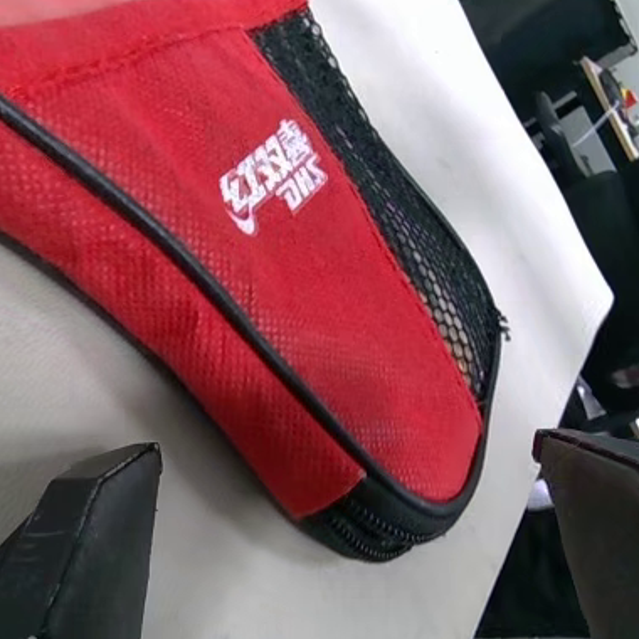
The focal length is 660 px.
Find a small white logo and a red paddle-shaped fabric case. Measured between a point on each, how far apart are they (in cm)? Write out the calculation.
Small white logo: pixel (283, 170), depth ≈ 13.4 cm
Red paddle-shaped fabric case: pixel (175, 145), depth ≈ 11.1 cm
Difference across the image ≈ 1.8 cm
Depth difference = 13.4 - 11.1 = 2.3 cm
Distance = √(difference across the image² + depth difference²) = √(1.8² + 2.3²) = 2.9 cm
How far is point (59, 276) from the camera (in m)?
0.109
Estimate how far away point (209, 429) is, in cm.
12.1
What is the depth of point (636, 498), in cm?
7.9
